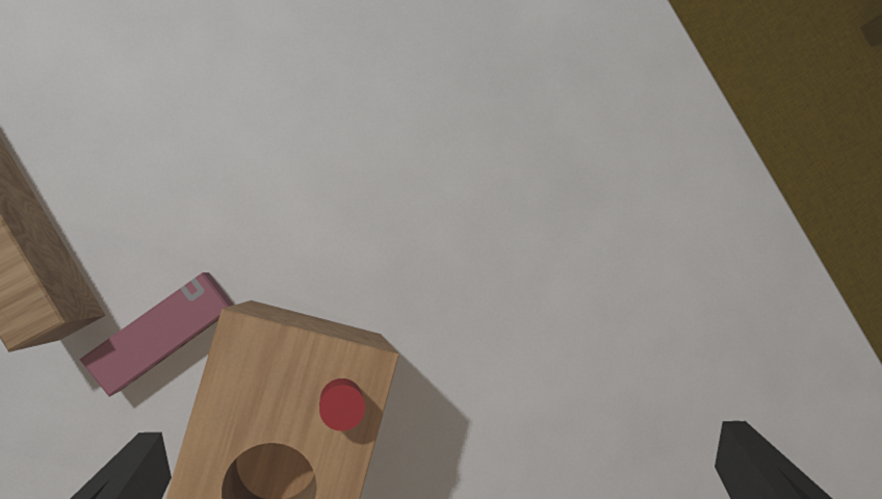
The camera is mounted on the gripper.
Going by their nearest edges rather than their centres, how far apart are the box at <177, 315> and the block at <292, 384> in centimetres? 0.5 cm
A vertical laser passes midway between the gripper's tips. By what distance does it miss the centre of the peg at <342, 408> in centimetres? 1.8 cm
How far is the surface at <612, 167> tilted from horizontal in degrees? 0 deg
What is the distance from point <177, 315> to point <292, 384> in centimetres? 7.5 cm
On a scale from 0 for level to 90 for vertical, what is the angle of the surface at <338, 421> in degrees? 0 deg
